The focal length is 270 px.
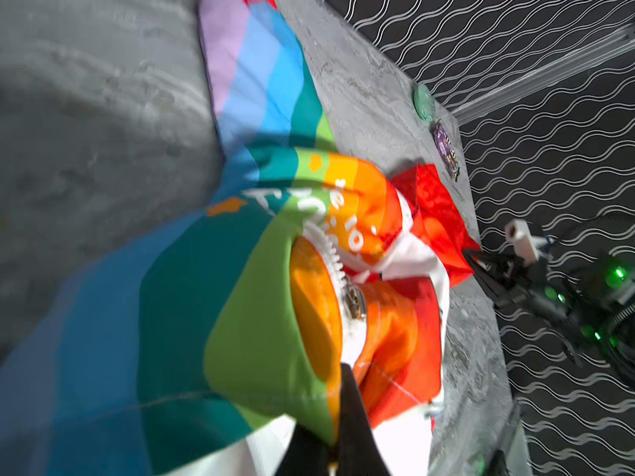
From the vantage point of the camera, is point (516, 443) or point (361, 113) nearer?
point (361, 113)

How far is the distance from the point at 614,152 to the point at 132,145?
0.847m

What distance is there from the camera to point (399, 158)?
0.446 m

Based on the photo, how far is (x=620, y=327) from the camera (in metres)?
0.326

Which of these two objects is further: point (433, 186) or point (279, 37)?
point (433, 186)

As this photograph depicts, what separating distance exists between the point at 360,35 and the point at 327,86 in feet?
0.675

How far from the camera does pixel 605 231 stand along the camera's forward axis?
1.743ft

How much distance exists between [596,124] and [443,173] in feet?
1.170

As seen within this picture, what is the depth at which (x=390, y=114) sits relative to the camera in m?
0.448

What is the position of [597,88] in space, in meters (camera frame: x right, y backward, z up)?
(0.636, -0.541, 0.316)

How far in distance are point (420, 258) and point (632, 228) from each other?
0.575m

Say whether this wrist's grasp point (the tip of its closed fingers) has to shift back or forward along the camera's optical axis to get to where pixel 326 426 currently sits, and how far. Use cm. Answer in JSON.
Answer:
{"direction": "back", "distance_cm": 3.0}

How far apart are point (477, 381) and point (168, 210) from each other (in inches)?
23.48

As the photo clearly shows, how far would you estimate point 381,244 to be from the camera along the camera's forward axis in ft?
0.916

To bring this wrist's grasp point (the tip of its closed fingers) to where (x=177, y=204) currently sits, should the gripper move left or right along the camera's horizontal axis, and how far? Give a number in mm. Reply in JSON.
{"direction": "left", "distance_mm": 108}

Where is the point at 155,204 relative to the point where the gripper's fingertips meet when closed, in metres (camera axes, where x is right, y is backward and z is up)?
(-0.118, -0.096, 0.068)

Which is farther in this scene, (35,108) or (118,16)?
(118,16)

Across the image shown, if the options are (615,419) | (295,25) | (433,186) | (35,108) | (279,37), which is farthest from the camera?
(615,419)

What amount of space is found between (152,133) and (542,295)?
49.5 centimetres

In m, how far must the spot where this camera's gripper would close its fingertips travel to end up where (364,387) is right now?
0.091

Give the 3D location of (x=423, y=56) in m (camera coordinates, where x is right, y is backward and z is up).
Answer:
(0.225, -0.529, 0.358)

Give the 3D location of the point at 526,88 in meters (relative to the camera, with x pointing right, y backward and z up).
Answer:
(0.543, -0.633, 0.363)

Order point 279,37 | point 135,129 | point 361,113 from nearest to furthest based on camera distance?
point 135,129, point 279,37, point 361,113

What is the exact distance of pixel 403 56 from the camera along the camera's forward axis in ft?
1.716

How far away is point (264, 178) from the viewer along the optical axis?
21.6 cm

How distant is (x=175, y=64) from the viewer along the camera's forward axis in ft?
0.705

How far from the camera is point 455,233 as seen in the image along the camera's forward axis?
0.432 m
